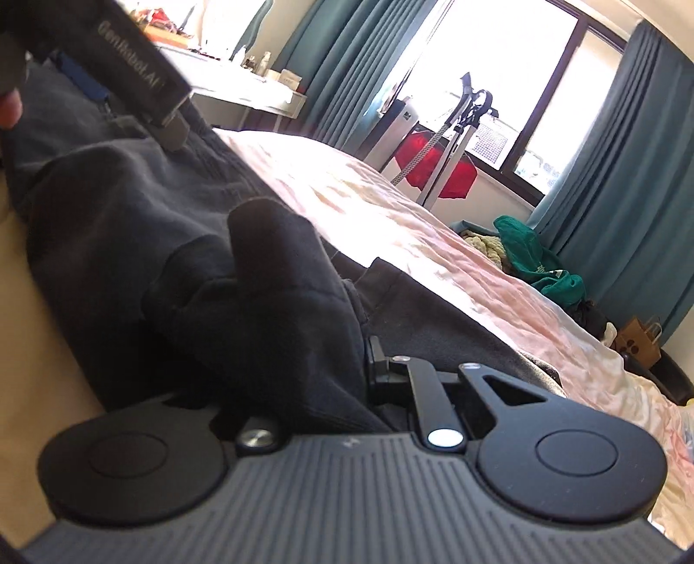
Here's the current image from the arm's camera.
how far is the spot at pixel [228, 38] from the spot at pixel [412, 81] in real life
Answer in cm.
It comes to 119.4 centimetres.
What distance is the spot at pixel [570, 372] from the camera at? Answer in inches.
I'd estimate 17.2 inches.
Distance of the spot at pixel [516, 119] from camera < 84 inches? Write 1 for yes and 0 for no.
1
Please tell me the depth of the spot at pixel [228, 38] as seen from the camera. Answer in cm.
The depth is 134.2 centimetres.
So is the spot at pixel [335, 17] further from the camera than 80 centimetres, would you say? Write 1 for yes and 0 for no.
1
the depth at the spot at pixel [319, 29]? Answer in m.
I'd estimate 1.678 metres.
